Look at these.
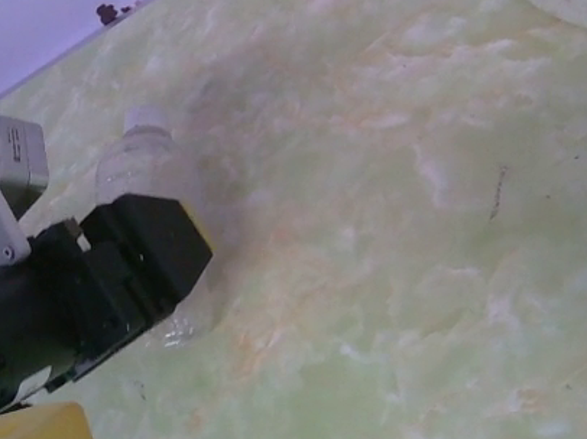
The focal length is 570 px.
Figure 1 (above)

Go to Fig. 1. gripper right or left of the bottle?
Right
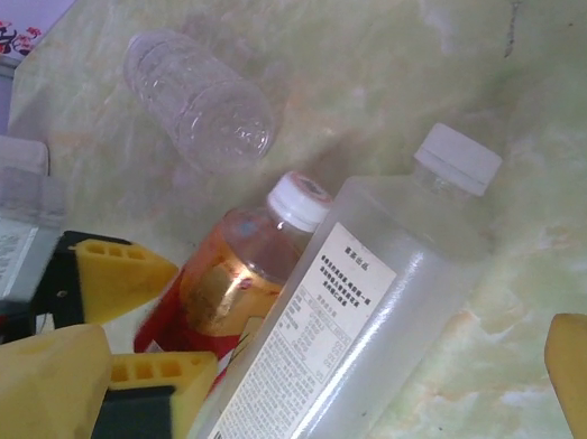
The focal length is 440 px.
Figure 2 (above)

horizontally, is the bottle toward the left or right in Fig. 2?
Right
